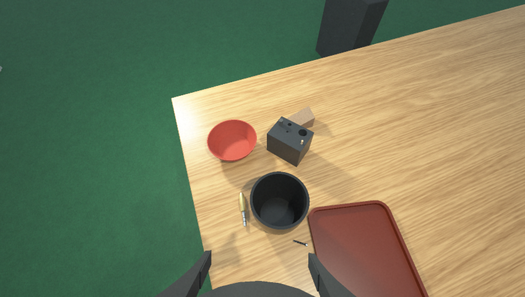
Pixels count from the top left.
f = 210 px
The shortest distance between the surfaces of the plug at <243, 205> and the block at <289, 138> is 12cm.
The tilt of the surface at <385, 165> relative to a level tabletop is 0°.
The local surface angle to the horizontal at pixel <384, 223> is 0°.
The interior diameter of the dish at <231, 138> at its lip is 11cm.
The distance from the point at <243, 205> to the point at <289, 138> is 17cm.
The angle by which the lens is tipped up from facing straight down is 33°.
